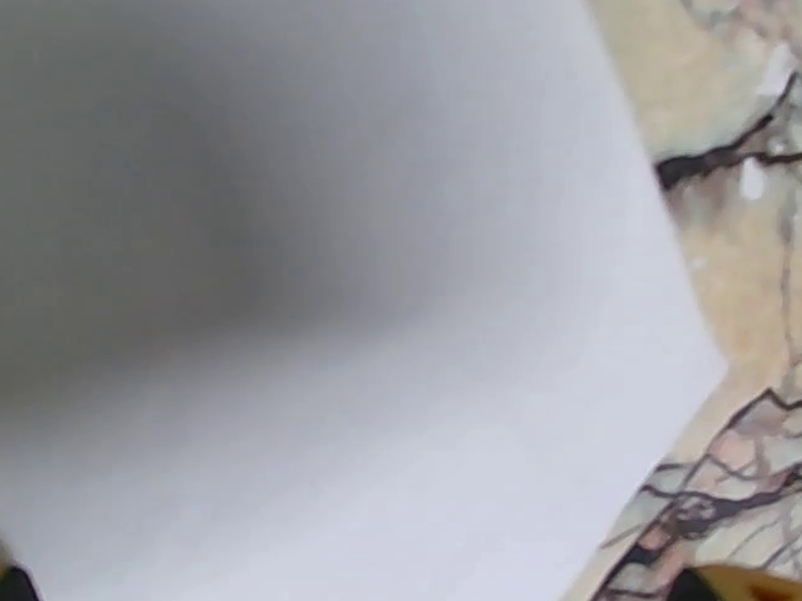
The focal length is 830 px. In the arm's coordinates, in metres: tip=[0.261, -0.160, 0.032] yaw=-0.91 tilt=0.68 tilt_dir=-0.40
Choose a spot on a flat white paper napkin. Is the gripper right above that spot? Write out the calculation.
Flat white paper napkin: pixel (134, 98)
Going straight down, the gripper lands at: (214, 512)
Error right in the image: about -0.009 m
Error up in the image: about 0.058 m
Image right, in the arm's axes = (cos(yaw), sin(yaw)) = (cos(-0.91), sin(-0.91)) = (0.614, -0.790)
Image up, in the arm's axes = (-sin(yaw), cos(yaw)) = (0.790, 0.614)
Move = error right * image right + error up * image up = -0.009 * (0.614, -0.790) + 0.058 * (0.790, 0.614) = (0.040, 0.043) m
Target = tip + move = (0.261, -0.160) + (0.040, 0.043) = (0.301, -0.117) m
Distance to move = sqrt(0.040^2 + 0.043^2) = 0.059 m
Lined up (within 0.02 m)? 0.059 >= 0.02, so no
